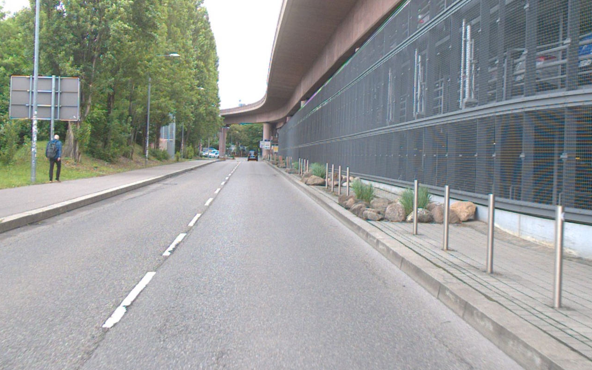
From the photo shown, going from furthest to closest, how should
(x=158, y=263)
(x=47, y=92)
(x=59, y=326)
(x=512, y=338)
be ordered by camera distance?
(x=47, y=92), (x=158, y=263), (x=59, y=326), (x=512, y=338)

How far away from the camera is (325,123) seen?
2062 inches

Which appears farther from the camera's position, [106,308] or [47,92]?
[47,92]

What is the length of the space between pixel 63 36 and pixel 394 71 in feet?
65.8

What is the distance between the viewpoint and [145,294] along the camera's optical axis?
8166mm

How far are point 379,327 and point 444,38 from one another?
13875mm

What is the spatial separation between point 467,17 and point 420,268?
31.8ft

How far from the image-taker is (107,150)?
51.5 meters

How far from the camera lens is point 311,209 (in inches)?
806

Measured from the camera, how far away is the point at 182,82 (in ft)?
232

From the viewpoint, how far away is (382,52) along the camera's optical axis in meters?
29.3

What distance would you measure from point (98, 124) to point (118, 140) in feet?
9.55

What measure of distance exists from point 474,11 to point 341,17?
33007mm

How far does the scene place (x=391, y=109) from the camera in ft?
89.8

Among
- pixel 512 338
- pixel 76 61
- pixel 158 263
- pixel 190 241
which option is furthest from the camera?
pixel 76 61

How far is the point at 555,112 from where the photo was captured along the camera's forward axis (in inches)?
533

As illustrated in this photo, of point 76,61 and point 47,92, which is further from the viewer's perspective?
point 76,61

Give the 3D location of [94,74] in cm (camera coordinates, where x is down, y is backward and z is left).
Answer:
(-580, -4108, 1114)

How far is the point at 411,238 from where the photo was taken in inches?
486

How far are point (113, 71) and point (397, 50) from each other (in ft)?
95.1

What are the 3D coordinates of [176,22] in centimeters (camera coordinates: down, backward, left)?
(-1485, -7116, 1146)

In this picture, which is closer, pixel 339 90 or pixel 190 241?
pixel 190 241

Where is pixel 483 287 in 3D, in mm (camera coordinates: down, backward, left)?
(1019, -7938, -1958)
